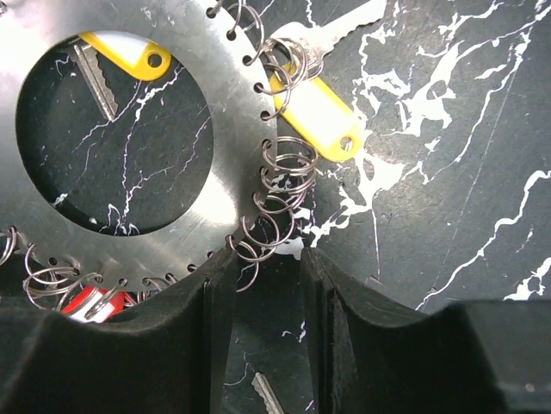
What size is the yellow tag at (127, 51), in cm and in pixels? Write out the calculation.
Actual size: about 3.5 cm
Edge pixels: (87, 32), (166, 71)
Size in the image = sqrt((166 - 87)^2 + (71 - 32)^2) = 88 px
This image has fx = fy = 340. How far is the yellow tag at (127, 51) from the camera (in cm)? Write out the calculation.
Depth = focal length * actual size / size in the image = 340 * 3.5 / 88 = 13.5 cm
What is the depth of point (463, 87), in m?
0.141
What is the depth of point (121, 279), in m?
0.157
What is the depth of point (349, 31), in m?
0.139
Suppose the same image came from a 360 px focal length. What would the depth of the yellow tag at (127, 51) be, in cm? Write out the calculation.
Depth = focal length * actual size / size in the image = 360 * 3.5 / 88 = 14.3 cm
